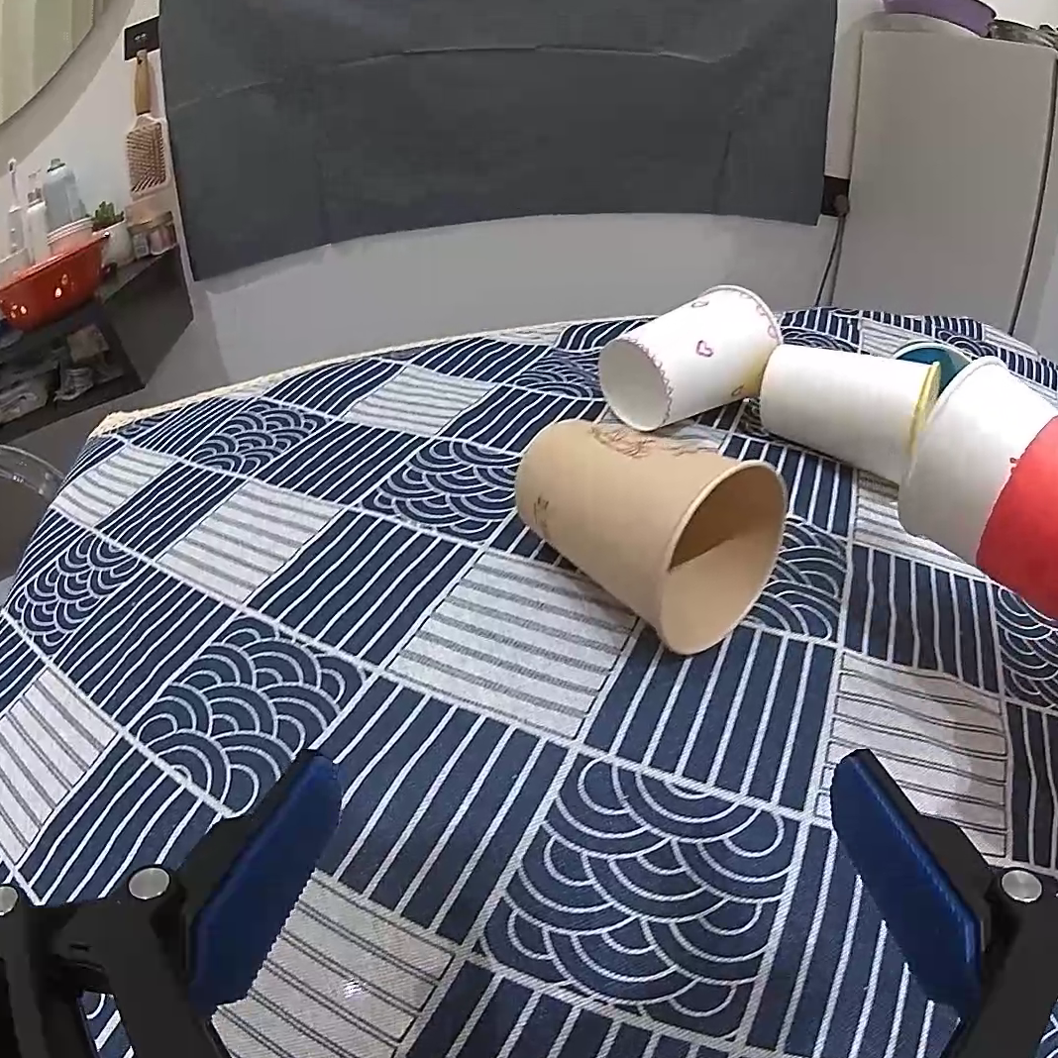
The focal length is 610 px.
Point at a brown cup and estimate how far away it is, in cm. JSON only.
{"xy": [655, 535], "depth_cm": 17.7}
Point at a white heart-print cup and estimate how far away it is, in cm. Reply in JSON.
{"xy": [694, 357], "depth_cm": 29.5}
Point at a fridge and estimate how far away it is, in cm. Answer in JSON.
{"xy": [982, 188], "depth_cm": 68.9}
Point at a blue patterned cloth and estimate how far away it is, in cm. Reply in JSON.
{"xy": [486, 733], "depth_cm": 18.8}
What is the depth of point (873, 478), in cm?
30.7
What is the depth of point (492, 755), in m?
0.182
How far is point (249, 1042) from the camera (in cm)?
10.8
